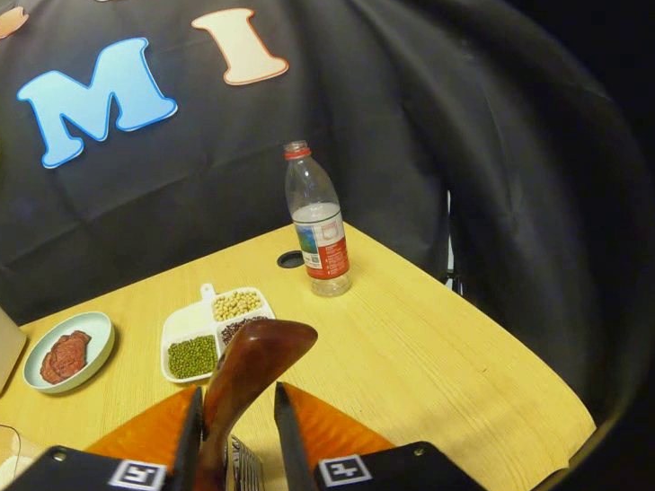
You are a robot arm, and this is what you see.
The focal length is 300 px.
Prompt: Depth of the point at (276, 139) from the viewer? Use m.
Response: 0.610 m

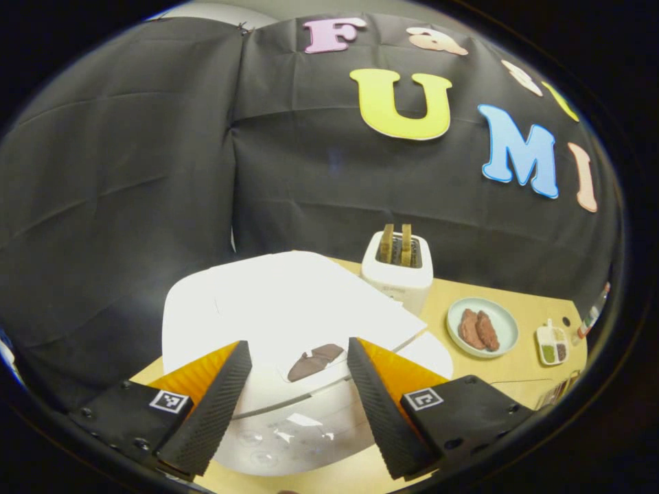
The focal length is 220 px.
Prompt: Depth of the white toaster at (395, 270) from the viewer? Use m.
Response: 0.369 m

